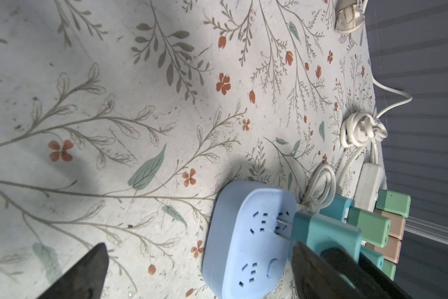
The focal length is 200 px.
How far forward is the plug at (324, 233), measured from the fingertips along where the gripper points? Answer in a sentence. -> The approach-axis offset between the TCP and the plug at (324, 233) is 4.0cm.
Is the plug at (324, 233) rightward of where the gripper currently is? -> Yes.
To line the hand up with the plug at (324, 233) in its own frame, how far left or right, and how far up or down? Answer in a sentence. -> Aligning the claw with the plug at (324, 233) in the tool frame takes 9.6cm to the right and 3.5cm down.
